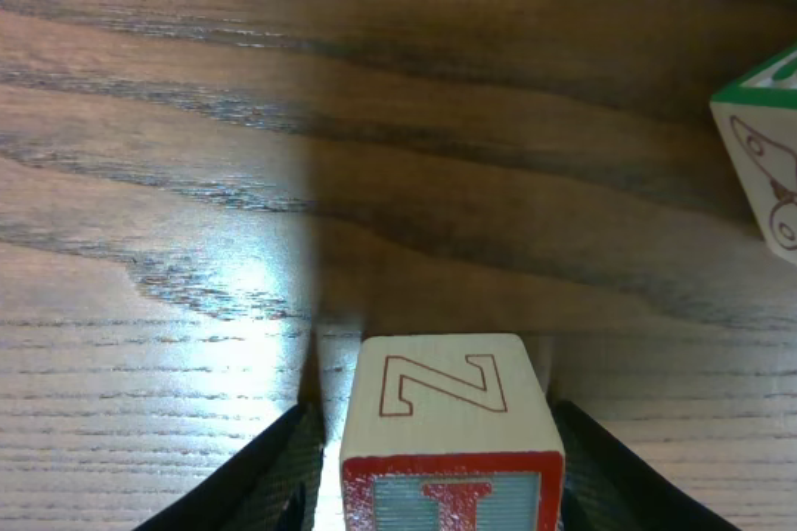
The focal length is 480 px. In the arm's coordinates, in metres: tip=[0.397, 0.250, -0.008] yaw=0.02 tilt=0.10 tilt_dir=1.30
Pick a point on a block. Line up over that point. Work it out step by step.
Block: at (450, 444)
Where the gripper would land: (423, 429)
Offset right in the image ≈ 0.002 m
Offset up in the image ≈ 0.021 m (measured in the arm's xy plane; from this camera angle, the point appears below the landing spot)
Image right, in the arm's axes = (cos(yaw), sin(yaw)) = (cos(0.02), sin(0.02)) = (1.000, 0.020)
Image up, in the arm's axes = (-sin(yaw), cos(yaw)) = (-0.020, 1.000)
Move = offset right · image right + offset up · image up = 0.002 · (1.000, 0.020) + 0.021 · (-0.020, 1.000) = (0.002, 0.021) m
New position = tip + move = (0.397, 0.250) + (0.002, 0.021) = (0.399, 0.271) m
Distance to move = √(0.002² + 0.021²) = 0.021 m
Lined up before the move (within 0.02 m)? 0.021 ≥ 0.02, so no
